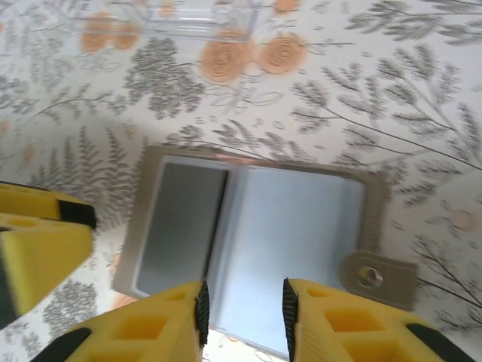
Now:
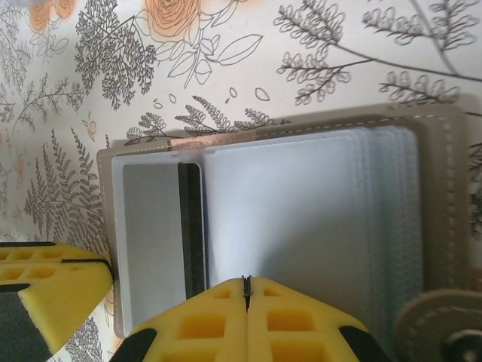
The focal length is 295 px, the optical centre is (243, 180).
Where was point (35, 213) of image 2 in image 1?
hidden
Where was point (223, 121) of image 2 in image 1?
[251, 137]
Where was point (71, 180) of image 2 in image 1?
[96, 167]
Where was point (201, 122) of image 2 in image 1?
[233, 136]
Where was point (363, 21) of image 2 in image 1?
[339, 99]
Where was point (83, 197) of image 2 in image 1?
[107, 181]
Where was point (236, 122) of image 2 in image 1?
[259, 139]
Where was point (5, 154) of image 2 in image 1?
[9, 141]
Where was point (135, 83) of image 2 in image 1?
[183, 104]
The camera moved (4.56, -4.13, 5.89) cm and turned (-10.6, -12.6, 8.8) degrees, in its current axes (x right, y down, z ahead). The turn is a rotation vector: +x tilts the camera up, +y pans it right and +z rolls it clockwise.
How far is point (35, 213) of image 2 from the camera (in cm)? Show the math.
Match in image 1: hidden, so can't triangulate
Depth ~ 23.4 cm
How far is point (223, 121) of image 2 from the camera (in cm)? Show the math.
Match in image 1: (251, 137)
Lens distortion: small
Corrected for the turn = (251, 137) rotated by (10.6, 12.6, -8.8) degrees = (308, 71)
Parallax in x = 308 - 223 = 85 px
Pixels from centre = 308 - 243 = 65 px
Depth = (focal length * move right - pixels from centre * move ahead) / parallax = (295 * 4.56 - 65 * 5.89) / 85 = (1345.2 - 382.85) / 85 = 962.35 / 85 = 11.3 cm
